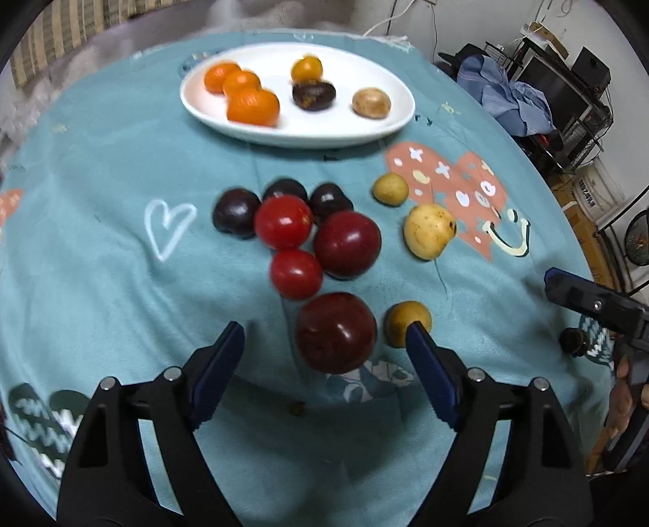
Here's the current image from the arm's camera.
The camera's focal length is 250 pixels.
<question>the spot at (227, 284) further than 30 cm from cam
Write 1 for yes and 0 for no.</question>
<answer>0</answer>
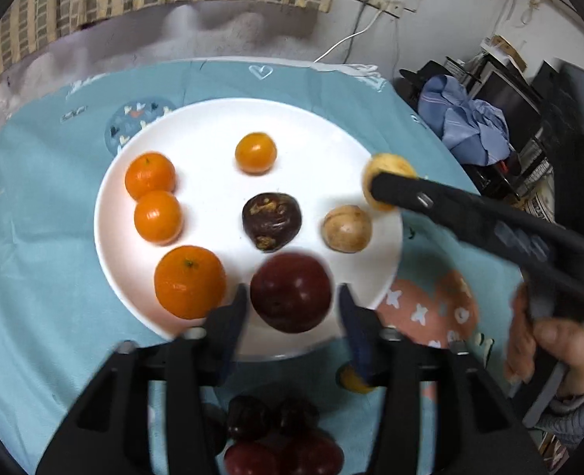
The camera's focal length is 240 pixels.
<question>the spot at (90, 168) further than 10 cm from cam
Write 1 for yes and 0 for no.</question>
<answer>1</answer>
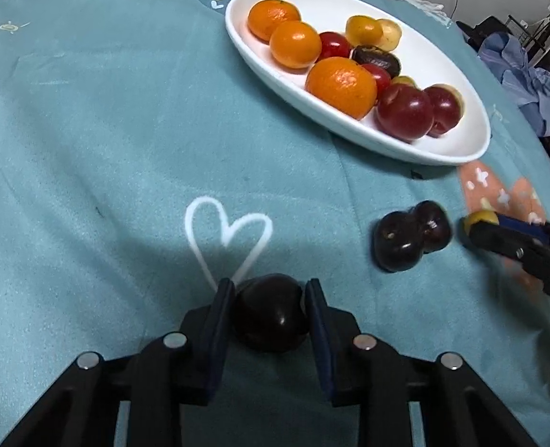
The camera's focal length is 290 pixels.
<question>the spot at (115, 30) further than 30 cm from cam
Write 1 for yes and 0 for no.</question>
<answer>0</answer>
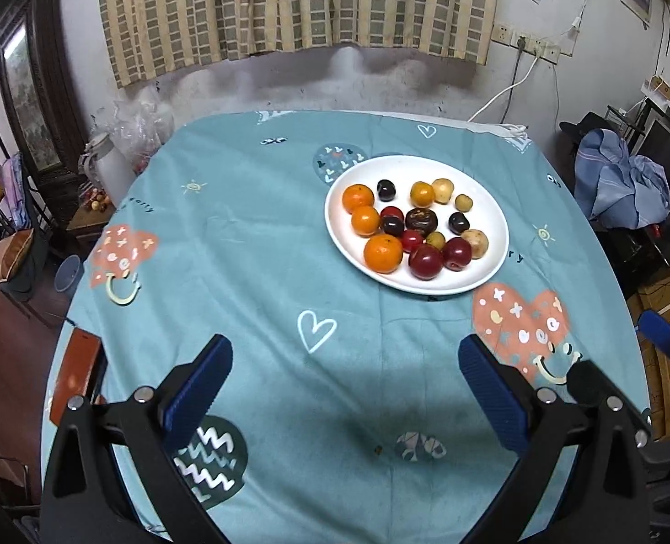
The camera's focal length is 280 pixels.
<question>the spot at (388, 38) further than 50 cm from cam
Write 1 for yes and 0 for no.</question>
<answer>1</answer>
